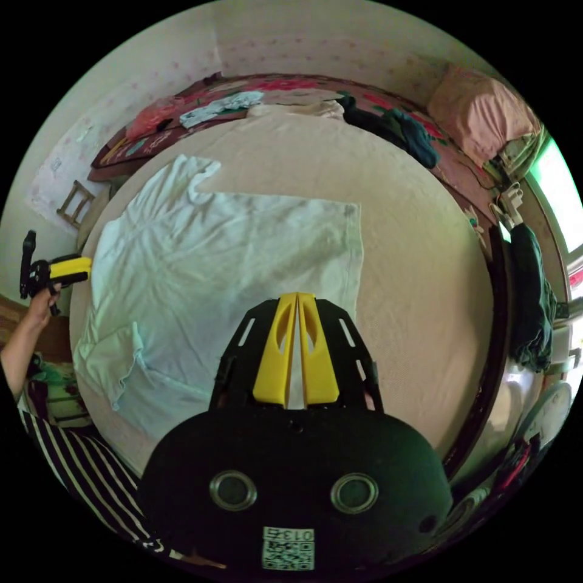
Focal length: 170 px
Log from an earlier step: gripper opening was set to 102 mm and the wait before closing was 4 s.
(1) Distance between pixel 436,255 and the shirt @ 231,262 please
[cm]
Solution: 34.5 cm
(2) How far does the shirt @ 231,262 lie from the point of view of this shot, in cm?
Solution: 23.4 cm
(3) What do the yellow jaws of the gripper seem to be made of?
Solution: Plastic
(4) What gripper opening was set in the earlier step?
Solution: 102 mm
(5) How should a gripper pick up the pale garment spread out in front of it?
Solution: Pinch it gently by an edge or corner and lift slowly so the cloth doesn't bunch up.
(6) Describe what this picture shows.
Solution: A fisheye view of a room where a pale shirt lies spread on a beige surface in front of a black and yellow gripper, with another gripper held in a hand at the left and more clothes around the edges.
